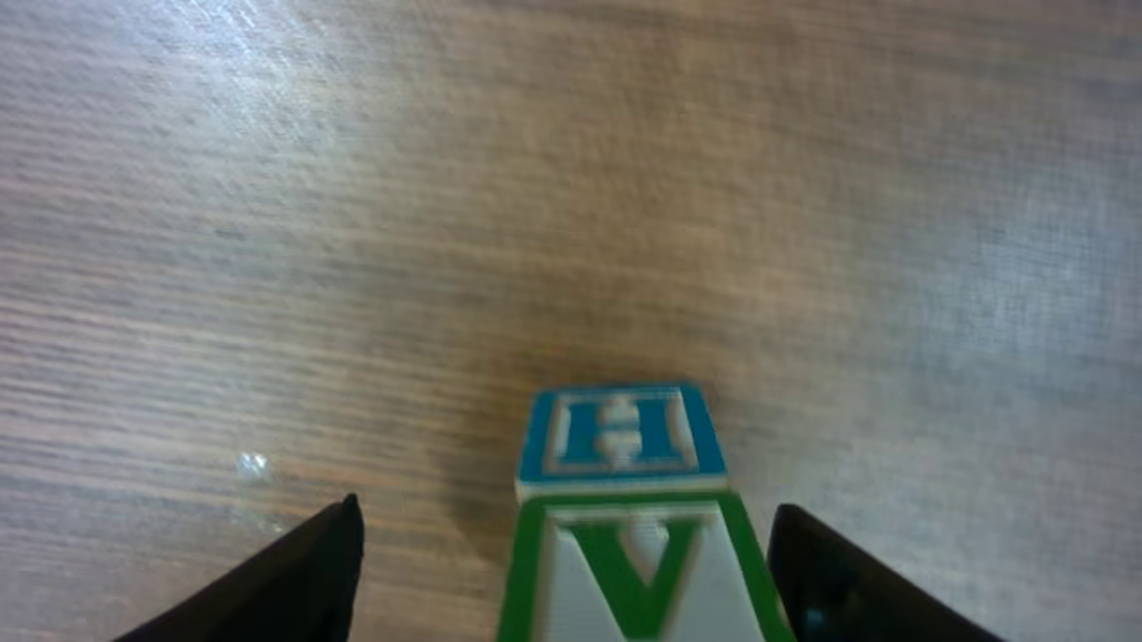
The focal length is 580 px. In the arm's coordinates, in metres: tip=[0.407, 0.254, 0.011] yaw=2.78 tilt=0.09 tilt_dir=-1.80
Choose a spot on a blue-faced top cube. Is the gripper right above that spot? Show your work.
Blue-faced top cube: pixel (620, 437)
Going straight down, the gripper lands at: (566, 463)
Error right in the image ≈ 0.008 m
Error up in the image ≈ 0.018 m
Image right, in the arm's axes = (cos(yaw), sin(yaw)) = (cos(2.78), sin(2.78)) = (-0.935, 0.354)
Image up, in the arm's axes = (-sin(yaw), cos(yaw)) = (-0.354, -0.935)
Move = error right * image right + error up * image up = 0.008 * (-0.935, 0.354) + 0.018 * (-0.354, -0.935) = (-0.014, -0.014) m
New position = tip + move = (0.407, 0.254) + (-0.014, -0.014) = (0.393, 0.240) m
Distance to move = sqrt((-0.014)^2 + (-0.014)^2) = 0.01980 m
Lined up (within 0.02 m)? 0.01980 < 0.02, so yes
